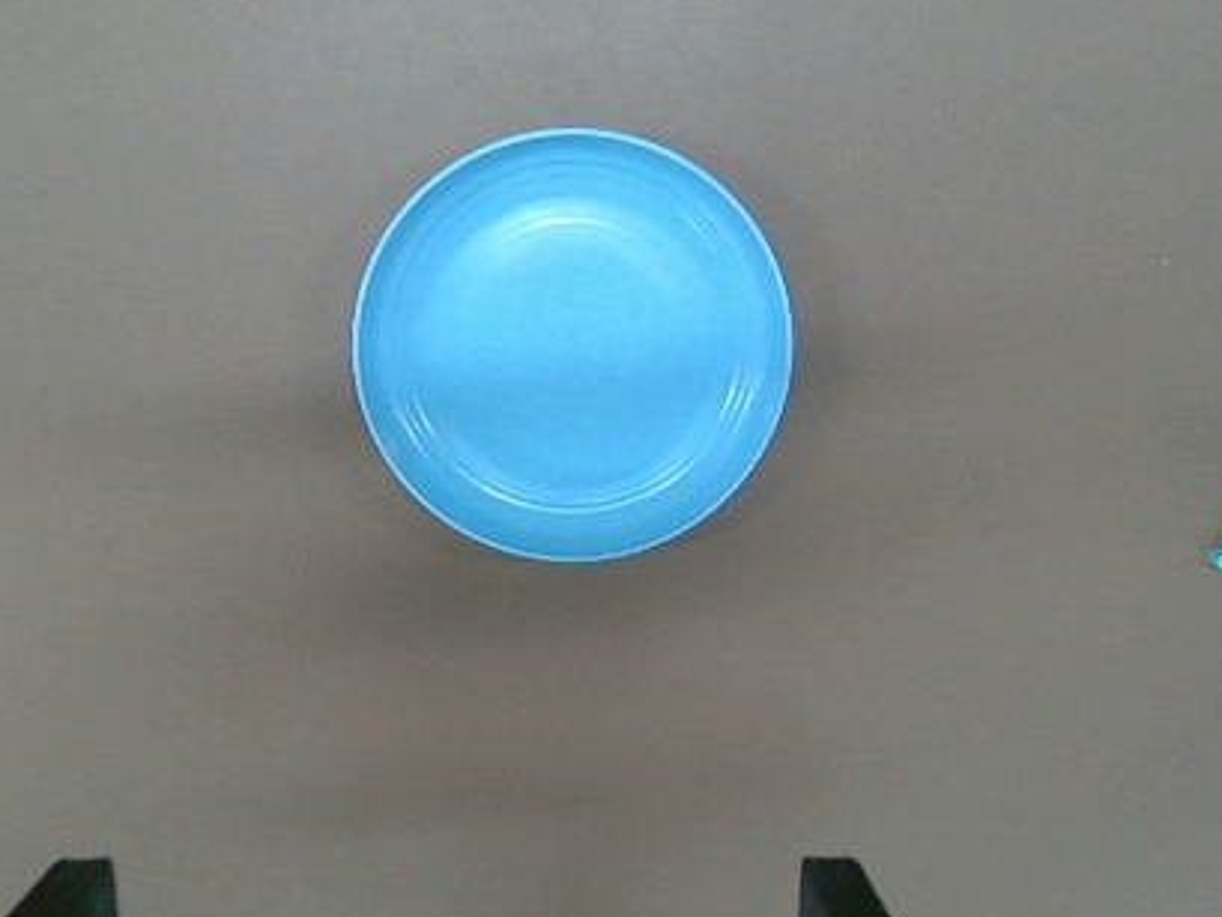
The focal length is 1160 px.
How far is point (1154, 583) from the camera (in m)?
0.57
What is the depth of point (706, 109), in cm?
51.6
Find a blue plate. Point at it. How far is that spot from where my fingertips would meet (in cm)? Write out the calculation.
Where the fingertips would meet: at (462, 883), depth ≈ 16.4 cm
Blue plate: at (575, 312), depth ≈ 53.3 cm
Forward = object depth − fingertip depth = 53.3 − 16.4 = 36.9 cm
Right of the fingertips ≈ 2.9 cm
Down from the fingertips ≈ -12.4 cm
Total distance = √(forward² + right² + down²) = √(36.9² + 2.9² + (-12.4)²) = 39.0 cm
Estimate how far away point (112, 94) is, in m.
0.51
